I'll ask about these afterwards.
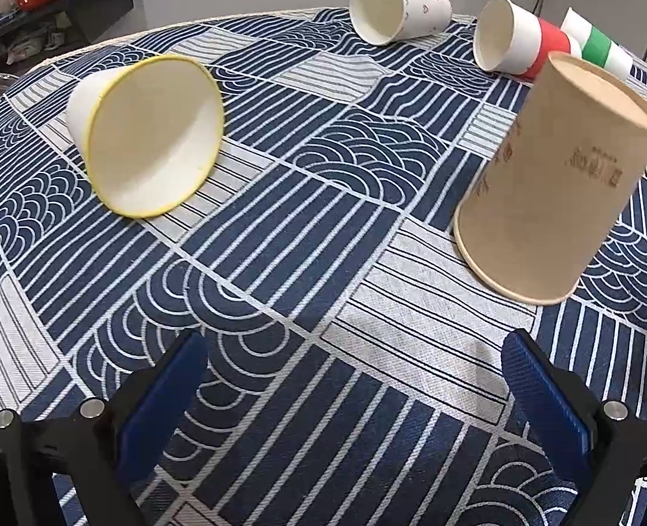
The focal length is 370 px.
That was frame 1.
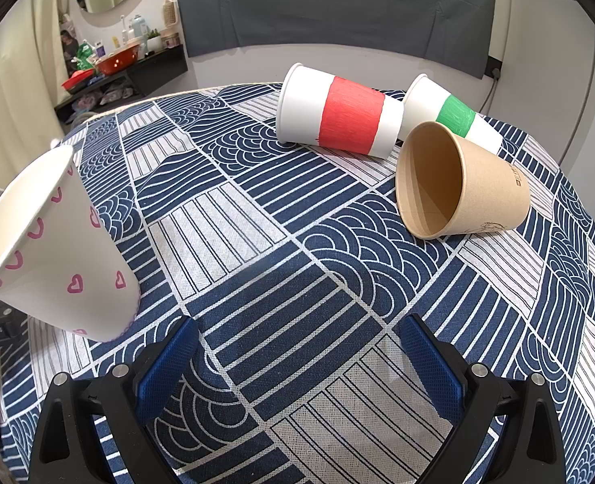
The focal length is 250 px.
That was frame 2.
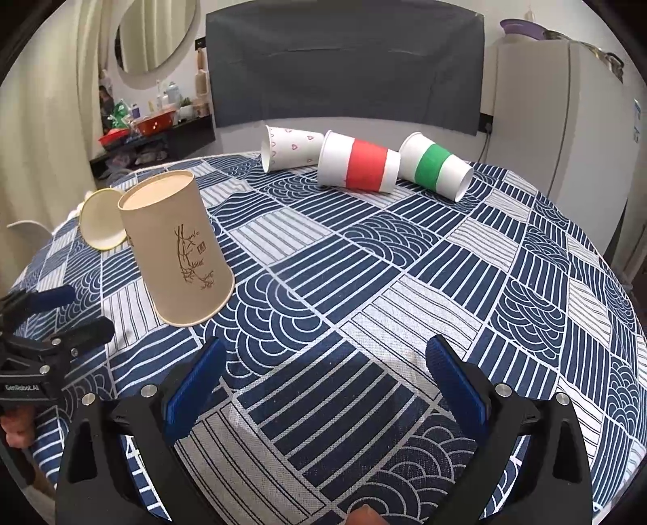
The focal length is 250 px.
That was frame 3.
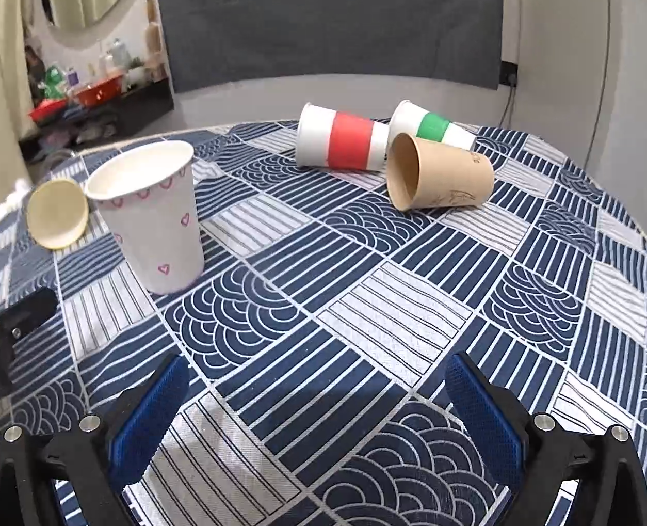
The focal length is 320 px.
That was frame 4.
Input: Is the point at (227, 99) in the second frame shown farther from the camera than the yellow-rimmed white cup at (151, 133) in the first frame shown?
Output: Yep
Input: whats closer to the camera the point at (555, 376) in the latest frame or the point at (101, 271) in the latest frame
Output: The point at (555, 376) in the latest frame
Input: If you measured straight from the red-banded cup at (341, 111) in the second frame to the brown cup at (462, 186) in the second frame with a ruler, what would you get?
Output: ~10.3 centimeters
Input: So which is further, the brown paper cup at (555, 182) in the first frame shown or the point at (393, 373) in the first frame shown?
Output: The point at (393, 373) in the first frame shown
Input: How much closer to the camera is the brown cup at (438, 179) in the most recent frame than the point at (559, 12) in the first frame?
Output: 49.9 centimeters
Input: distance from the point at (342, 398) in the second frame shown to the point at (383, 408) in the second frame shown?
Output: ~2.0 centimeters
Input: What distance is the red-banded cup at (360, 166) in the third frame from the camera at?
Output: ~26.1 centimeters
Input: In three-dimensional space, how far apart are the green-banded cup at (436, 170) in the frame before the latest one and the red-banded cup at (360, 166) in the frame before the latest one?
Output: ~9.8 centimeters
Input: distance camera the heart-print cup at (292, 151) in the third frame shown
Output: ~32.9 centimeters
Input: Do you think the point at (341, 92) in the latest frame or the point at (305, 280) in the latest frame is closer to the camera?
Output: The point at (305, 280) in the latest frame
